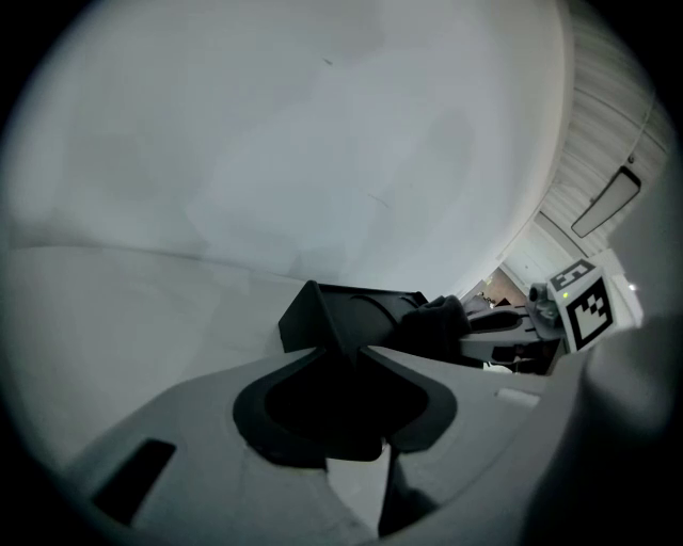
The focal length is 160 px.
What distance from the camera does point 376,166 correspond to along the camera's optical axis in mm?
192

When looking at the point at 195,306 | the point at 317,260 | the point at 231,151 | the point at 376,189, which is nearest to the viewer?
the point at 231,151

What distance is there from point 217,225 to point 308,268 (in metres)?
0.16

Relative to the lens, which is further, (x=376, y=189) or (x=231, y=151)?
(x=376, y=189)

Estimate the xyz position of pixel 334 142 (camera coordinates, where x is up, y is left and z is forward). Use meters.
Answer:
(0.143, 0.009, 0.150)

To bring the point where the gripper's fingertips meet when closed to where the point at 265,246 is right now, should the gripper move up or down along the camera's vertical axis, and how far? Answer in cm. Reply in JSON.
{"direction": "up", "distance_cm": 8.8}

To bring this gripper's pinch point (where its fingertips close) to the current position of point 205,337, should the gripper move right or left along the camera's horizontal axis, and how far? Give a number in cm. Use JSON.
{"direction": "left", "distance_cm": 14.9}

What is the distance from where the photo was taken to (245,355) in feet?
0.48

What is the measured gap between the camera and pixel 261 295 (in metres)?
0.21

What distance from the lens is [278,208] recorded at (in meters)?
0.18

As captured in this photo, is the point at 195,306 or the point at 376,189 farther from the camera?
the point at 376,189

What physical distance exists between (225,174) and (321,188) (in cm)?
11.0

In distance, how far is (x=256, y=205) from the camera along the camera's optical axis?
166mm

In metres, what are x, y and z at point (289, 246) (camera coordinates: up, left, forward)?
(0.036, 0.078, 0.230)

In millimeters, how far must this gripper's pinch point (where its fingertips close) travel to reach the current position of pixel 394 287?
410

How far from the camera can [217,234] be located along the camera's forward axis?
16.5cm

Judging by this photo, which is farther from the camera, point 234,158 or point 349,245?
point 349,245

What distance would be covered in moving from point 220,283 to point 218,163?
14.1cm

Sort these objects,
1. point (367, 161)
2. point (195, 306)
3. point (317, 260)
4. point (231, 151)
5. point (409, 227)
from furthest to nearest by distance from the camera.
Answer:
point (409, 227)
point (317, 260)
point (367, 161)
point (195, 306)
point (231, 151)

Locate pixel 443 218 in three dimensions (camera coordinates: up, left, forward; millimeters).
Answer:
(130, -244, 344)

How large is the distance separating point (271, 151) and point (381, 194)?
16.3cm

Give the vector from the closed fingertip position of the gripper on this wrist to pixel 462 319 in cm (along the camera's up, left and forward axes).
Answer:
(-0.6, -14.0, 5.8)

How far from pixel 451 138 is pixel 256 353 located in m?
0.42

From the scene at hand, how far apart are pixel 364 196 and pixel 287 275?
17.9cm

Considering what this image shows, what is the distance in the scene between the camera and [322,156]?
15.7 centimetres

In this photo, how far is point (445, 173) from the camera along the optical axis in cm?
24.4

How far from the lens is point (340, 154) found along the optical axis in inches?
6.43
